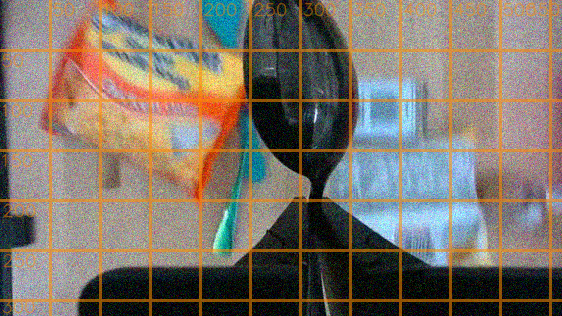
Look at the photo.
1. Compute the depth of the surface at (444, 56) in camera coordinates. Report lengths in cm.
About 24.7 centimeters
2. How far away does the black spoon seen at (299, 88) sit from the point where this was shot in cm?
About 8.1 centimeters
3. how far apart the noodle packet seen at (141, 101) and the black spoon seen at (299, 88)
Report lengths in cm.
About 16.3 centimeters
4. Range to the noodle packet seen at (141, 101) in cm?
About 20.3 centimeters
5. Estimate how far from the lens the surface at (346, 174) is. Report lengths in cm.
About 21.2 centimeters
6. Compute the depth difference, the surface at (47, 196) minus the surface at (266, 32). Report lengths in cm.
About 15.8 centimeters
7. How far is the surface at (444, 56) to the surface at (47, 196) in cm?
About 36.3 centimeters
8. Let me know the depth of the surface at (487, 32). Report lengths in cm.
About 24.7 centimeters
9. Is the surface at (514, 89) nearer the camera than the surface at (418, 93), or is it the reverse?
The surface at (418, 93)
